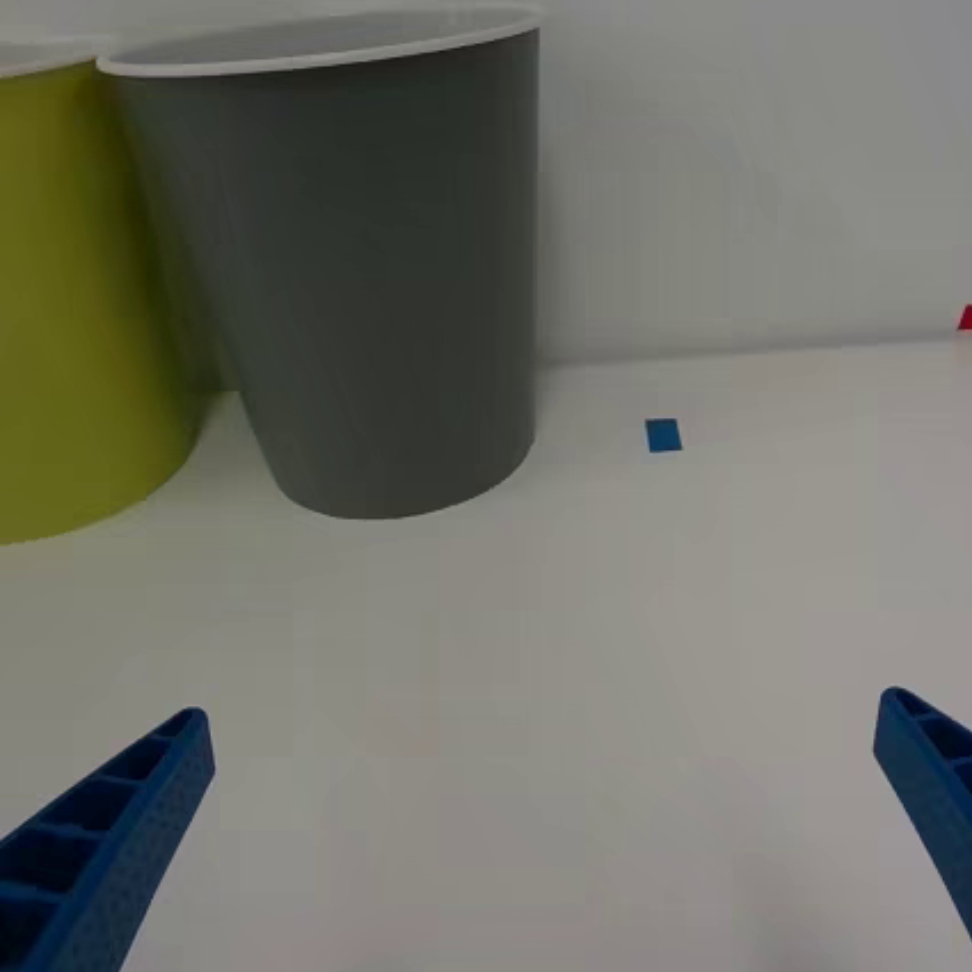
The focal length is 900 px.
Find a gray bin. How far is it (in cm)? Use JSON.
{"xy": [367, 282], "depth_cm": 40.0}
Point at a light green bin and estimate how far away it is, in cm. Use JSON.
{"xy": [72, 305], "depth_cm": 43.5}
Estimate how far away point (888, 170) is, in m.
0.562
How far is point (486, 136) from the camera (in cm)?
39.0
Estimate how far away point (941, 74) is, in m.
0.531
